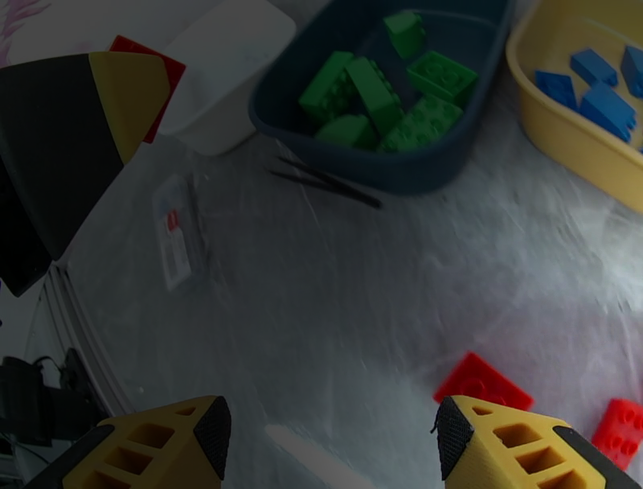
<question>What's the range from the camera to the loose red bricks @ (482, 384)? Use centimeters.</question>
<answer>15.0 cm</answer>
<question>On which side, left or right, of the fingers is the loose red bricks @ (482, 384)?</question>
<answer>right</answer>
